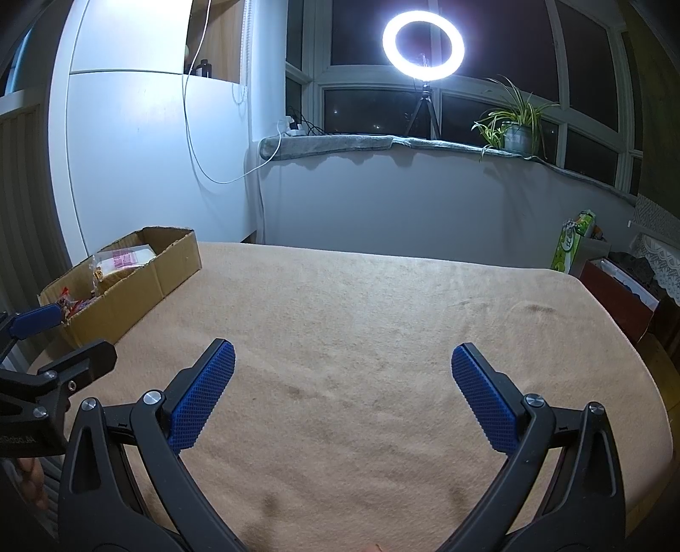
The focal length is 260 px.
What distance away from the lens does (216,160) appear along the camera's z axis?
2.044ft

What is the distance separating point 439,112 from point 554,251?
983 mm

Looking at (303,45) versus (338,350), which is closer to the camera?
(338,350)

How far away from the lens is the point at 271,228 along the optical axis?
893 mm

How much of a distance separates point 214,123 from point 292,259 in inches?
19.32

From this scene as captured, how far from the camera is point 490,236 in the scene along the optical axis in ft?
2.46

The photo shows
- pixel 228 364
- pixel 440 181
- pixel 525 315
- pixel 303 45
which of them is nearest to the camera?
pixel 228 364

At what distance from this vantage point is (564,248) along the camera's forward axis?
0.67 m

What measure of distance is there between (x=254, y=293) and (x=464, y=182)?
2.228 feet

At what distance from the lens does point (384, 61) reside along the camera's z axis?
3.707 feet

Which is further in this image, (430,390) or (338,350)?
(338,350)

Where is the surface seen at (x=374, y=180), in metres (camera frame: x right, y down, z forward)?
(0.099, -0.266, 0.755)

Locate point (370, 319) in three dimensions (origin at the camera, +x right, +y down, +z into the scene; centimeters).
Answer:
(3.2, 5.6, 28.1)

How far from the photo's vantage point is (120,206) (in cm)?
34.6

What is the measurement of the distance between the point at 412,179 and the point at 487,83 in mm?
1065

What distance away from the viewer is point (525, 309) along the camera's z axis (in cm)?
27.9

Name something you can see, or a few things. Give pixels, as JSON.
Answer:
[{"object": "red box", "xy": [616, 292]}, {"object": "green package", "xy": [571, 246]}]

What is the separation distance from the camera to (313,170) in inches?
30.56
